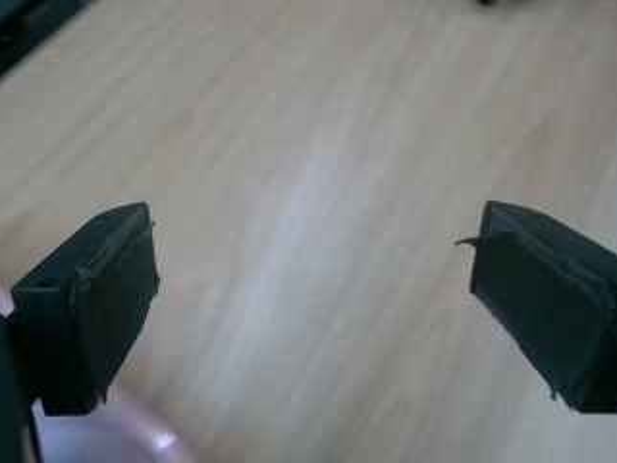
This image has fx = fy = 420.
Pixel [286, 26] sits 14.6 inches from the camera.
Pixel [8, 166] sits 13.2 inches from the camera.
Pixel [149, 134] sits 12.8 inches from the camera.
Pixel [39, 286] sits 2.6 inches from the camera.
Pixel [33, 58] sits 16.6 inches from the camera.
